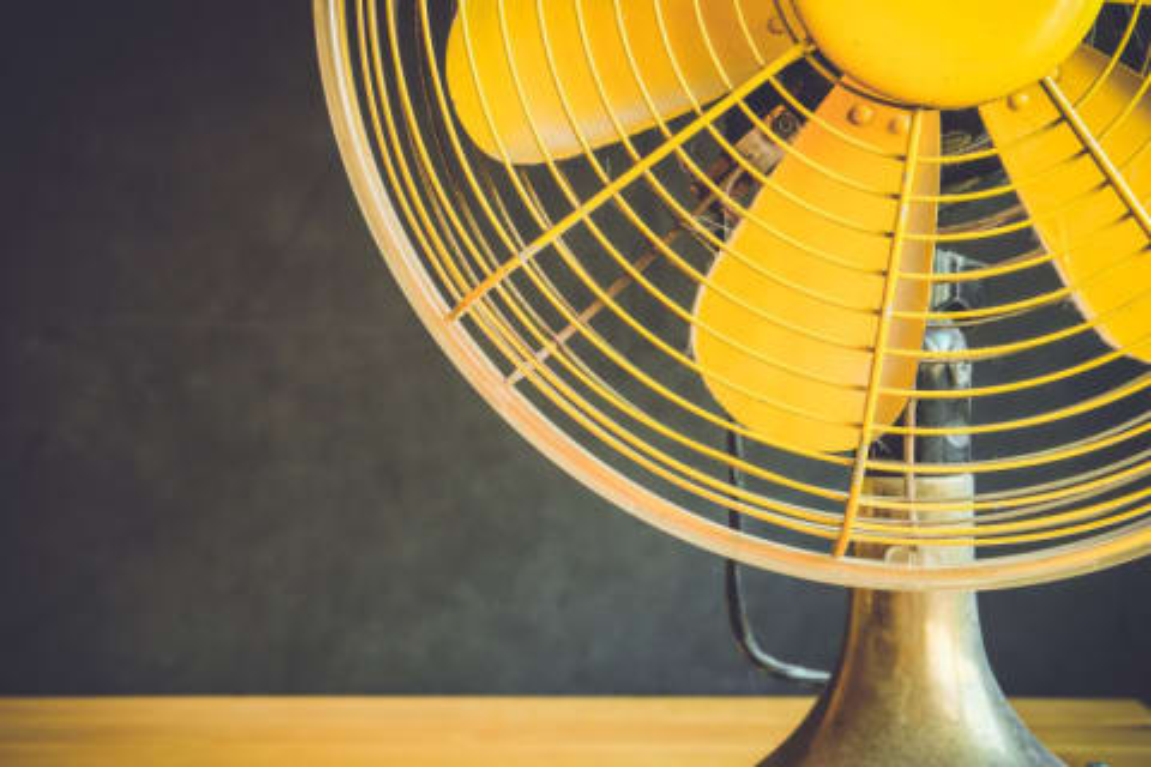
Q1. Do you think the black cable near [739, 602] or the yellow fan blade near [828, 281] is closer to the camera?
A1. The yellow fan blade

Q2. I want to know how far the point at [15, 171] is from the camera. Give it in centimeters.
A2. 76.3 cm

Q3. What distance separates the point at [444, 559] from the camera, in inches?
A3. 30.4 in

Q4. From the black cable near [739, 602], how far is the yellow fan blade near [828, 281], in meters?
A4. 0.192 m

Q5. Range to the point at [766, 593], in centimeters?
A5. 76.8 cm

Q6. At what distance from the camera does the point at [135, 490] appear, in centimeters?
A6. 76.9 cm

